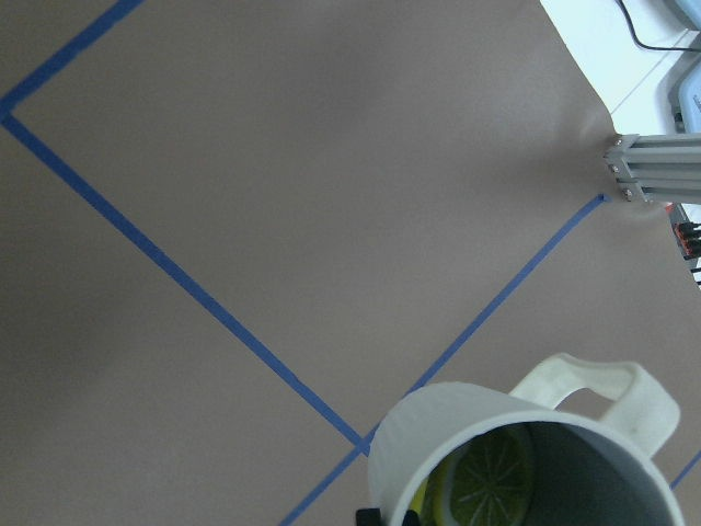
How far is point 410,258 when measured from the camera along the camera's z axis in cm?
46.5

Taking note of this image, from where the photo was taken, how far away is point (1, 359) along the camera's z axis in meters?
0.366

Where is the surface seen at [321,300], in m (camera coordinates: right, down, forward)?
(-0.026, 0.030, 0.443)

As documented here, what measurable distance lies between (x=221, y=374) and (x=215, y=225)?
0.407ft

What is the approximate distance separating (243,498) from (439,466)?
29.3 cm

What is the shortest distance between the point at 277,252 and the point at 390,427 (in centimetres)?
23.6

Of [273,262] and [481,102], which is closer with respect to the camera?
[273,262]

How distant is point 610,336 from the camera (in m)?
0.569

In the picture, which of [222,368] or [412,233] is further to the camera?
[412,233]

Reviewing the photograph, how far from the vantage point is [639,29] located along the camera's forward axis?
63.0cm

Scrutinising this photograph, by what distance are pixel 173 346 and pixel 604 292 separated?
0.443 metres

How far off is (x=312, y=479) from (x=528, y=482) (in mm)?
293

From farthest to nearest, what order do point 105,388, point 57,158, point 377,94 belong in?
point 377,94
point 105,388
point 57,158

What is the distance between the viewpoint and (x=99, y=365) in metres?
0.389

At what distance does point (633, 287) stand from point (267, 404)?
41.8 centimetres

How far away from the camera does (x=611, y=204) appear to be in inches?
20.98

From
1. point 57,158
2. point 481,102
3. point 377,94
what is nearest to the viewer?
point 57,158

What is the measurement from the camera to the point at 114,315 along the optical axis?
1.269 ft

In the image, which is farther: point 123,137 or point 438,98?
point 438,98

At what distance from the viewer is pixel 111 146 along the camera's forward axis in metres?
0.366

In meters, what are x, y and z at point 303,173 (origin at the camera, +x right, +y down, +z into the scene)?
(-0.039, -0.076, 0.418)

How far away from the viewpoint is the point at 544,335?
0.536 m

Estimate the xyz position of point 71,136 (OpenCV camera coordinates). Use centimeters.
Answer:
(-19.6, -9.1, 35.7)
